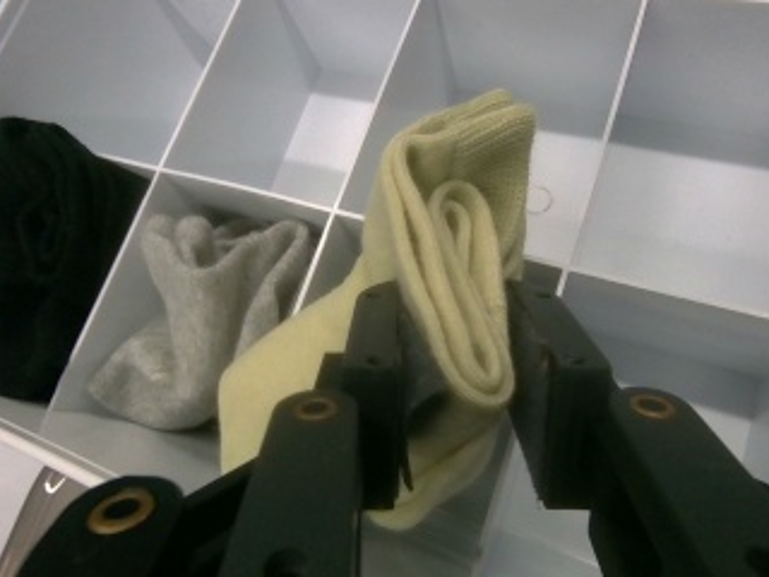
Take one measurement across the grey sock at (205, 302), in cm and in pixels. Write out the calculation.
Actual size ≈ 6.5 cm
Endpoints: (162, 426), (234, 222)
Size in the image = √((234 − 162)² + (426 − 222)²) = 216 px
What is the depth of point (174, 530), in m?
0.05
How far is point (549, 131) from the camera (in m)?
0.19
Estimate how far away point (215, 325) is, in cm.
13.2
